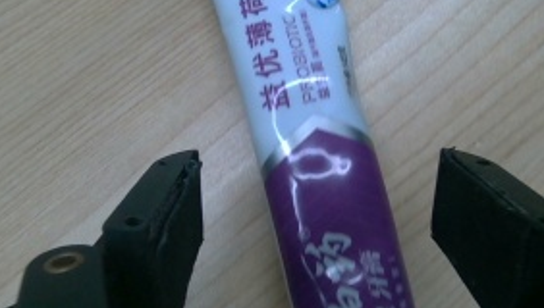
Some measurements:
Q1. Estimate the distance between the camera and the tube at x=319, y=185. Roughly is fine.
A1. Approx. 0.12 m.

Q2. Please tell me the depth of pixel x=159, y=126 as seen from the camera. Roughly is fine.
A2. Approx. 0.14 m.

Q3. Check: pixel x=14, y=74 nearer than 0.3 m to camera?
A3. Yep.

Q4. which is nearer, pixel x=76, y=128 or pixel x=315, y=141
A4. Pixel x=315, y=141.

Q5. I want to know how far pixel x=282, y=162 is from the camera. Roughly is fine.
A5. Approx. 0.12 m.

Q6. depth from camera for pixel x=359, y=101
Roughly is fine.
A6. Approx. 0.13 m.

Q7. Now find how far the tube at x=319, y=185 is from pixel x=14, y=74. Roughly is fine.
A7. Approx. 0.12 m.

